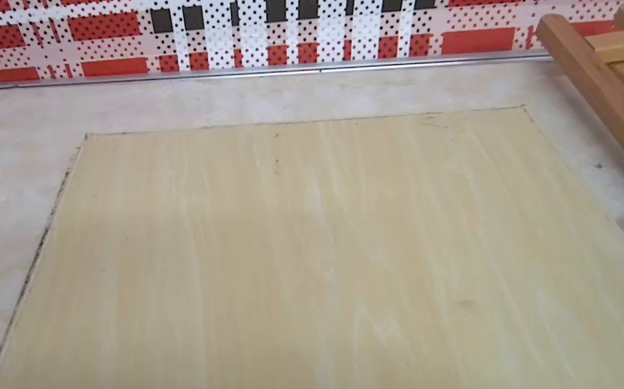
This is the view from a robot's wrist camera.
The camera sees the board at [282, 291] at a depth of 22.7 centimetres.
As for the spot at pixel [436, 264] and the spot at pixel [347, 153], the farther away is the spot at pixel [347, 153].
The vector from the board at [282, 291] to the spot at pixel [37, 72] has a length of 37.1 centimetres.
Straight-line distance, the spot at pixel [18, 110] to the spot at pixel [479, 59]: 41.5 centimetres.
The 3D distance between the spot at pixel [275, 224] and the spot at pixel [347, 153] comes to 7.4 centimetres.
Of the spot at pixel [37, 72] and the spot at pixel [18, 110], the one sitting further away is the spot at pixel [37, 72].
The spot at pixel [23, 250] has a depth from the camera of 25.9 centimetres.
